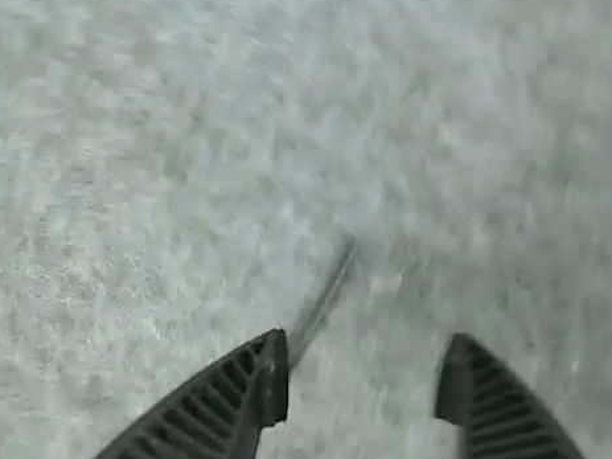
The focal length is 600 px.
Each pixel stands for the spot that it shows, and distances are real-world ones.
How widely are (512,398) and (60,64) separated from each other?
0.169 meters

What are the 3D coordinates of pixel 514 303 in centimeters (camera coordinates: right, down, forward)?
(6.9, 2.4, 19.5)

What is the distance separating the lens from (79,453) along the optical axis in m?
0.183

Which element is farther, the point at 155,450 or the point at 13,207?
the point at 13,207

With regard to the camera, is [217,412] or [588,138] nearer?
[217,412]

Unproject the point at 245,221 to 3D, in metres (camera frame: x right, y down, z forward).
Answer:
(-0.020, -0.003, 0.193)

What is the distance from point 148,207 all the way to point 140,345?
44 millimetres

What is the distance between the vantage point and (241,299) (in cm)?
19.0

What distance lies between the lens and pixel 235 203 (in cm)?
19.4

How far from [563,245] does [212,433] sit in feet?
0.476

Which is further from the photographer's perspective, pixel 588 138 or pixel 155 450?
pixel 588 138

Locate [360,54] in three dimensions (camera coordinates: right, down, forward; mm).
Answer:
(18, -58, 203)

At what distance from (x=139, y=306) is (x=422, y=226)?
9.4cm

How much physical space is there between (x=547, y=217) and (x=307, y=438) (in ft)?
0.352

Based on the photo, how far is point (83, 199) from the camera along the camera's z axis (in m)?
0.191

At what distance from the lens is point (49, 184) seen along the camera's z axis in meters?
0.191

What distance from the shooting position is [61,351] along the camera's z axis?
18.6 centimetres

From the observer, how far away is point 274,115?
199mm

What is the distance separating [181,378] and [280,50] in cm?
11.1

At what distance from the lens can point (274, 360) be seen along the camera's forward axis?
0.121 metres

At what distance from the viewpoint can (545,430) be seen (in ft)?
0.311
